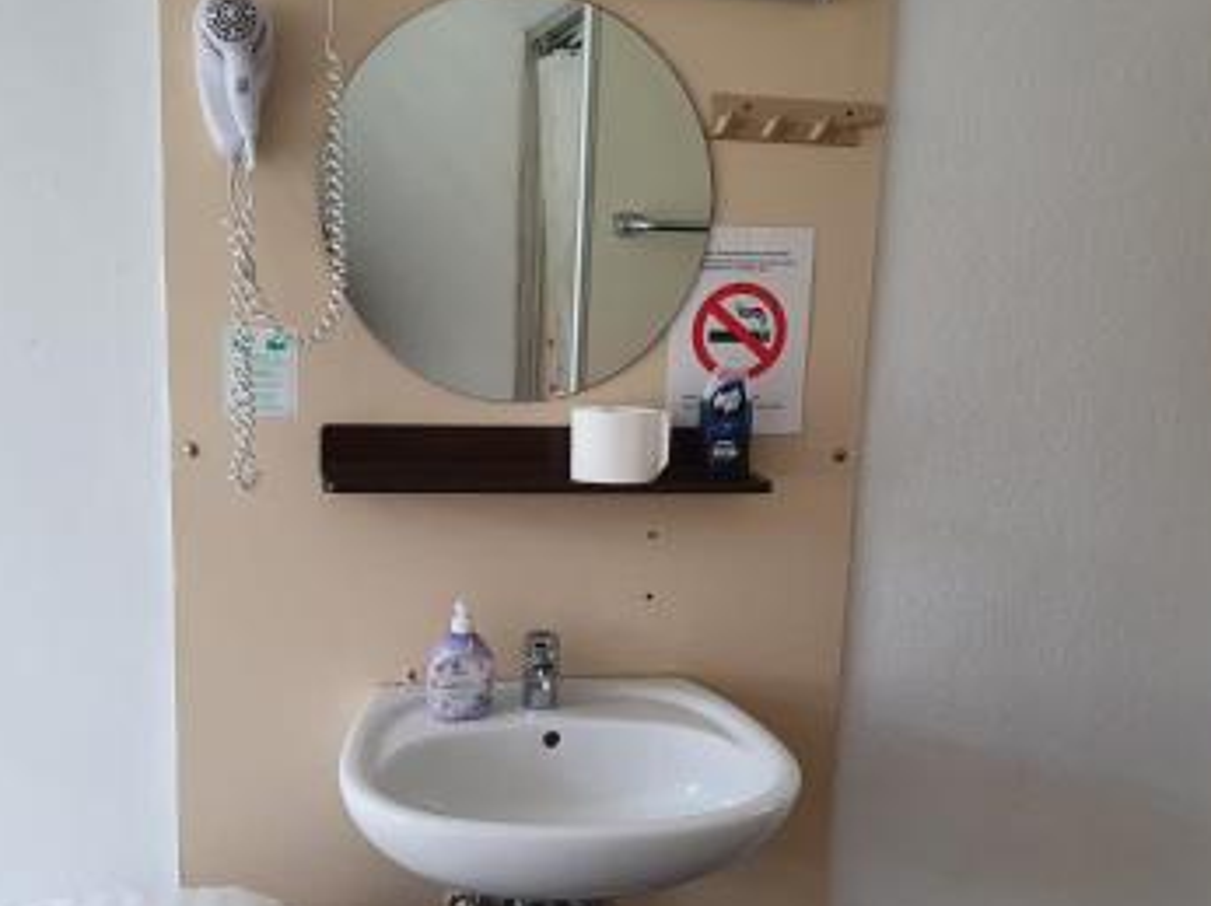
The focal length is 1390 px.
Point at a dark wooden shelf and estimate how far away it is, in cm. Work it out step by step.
Pixel: (488, 459)
Edge pixels: (320, 453), (768, 480)
Size in pixels = sqrt((768 - 320)**2 + (480 - 453)**2) = 449 px
Actual size ~ 62.5 cm
Depth = focal length * actual size / size in pixels = 1390 * 62.5 / 449 = 193.5 cm
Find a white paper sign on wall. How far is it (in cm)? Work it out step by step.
Pixel: (747, 323)
Edge pixels: (694, 421), (768, 229)
Size in pixels = sqrt((768 - 694)**2 + (421 - 229)**2) = 206 px
Actual size ~ 29.6 cm
Depth = focal length * actual size / size in pixels = 1390 * 29.6 / 206 = 199.7 cm
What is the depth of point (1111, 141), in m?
2.09
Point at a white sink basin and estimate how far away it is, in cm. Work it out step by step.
Pixel: (568, 788)
Edge pixels: (344, 792), (799, 785)
Size in pixels = sqrt((799 - 344)**2 + (792 - 785)**2) = 455 px
Actual size ~ 62.0 cm
Depth = focal length * actual size / size in pixels = 1390 * 62.0 / 455 = 189.4 cm
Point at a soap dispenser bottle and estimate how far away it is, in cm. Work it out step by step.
Pixel: (460, 673)
Edge pixels: (456, 718), (463, 603)
Size in pixels = sqrt((463 - 456)**2 + (718 - 603)**2) = 115 px
Actual size ~ 15.8 cm
Depth = focal length * actual size / size in pixels = 1390 * 15.8 / 115 = 191.0 cm
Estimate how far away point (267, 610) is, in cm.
195.1
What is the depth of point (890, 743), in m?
2.18
